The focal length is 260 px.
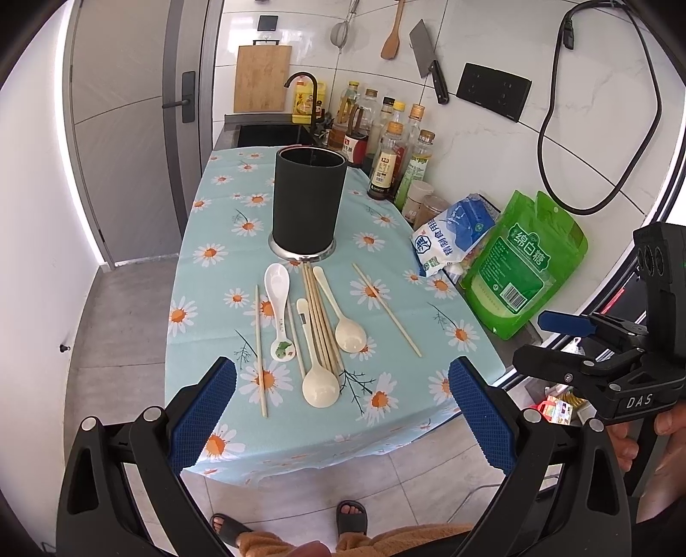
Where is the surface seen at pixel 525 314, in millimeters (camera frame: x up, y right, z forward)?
(-44, 287, 348)

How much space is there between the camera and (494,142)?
1.241 ft

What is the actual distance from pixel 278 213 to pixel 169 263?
61.00 inches

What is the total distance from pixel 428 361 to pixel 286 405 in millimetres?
194

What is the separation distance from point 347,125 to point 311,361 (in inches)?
27.24

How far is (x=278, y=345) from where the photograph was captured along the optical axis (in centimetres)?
31.6

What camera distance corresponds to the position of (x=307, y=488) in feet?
2.761

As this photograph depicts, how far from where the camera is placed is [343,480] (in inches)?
35.02

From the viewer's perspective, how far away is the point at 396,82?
603mm

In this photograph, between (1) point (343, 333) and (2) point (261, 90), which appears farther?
(2) point (261, 90)

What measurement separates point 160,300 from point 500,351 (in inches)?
64.57

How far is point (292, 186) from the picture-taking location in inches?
13.53

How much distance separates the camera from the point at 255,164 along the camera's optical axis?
68.5 centimetres

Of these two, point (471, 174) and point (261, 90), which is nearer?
point (471, 174)

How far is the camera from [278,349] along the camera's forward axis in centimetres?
31.0

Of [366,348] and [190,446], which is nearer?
[190,446]

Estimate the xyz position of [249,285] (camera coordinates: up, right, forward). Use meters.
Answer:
(0.002, -0.142, 0.377)

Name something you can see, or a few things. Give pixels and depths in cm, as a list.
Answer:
- black utensil holder [309,199]: 35.6 cm
- daisy-print tablecloth [223,274]: 38.1 cm
